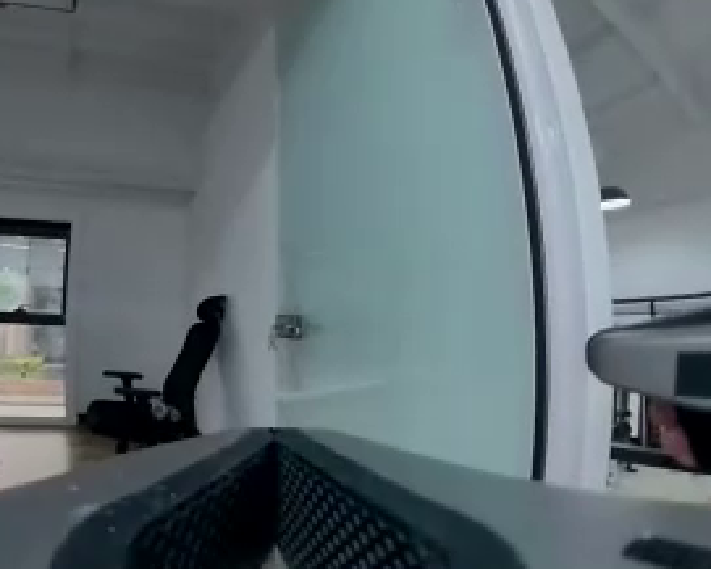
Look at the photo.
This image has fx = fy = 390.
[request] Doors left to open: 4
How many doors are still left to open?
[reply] 4 doors
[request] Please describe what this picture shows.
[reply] A dark gripper with textured inner surfaces is in front of a pale green glass panel with a metal lock, with a black office chair against a white wall to the left.
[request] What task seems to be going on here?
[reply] Possibly approaching or opening a door
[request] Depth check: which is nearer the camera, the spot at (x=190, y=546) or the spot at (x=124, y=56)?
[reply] spot at (x=190, y=546)
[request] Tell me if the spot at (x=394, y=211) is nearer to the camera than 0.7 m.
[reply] No.
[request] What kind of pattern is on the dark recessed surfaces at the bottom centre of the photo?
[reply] They have a repeating mesh-like pattern of small raised shapes.
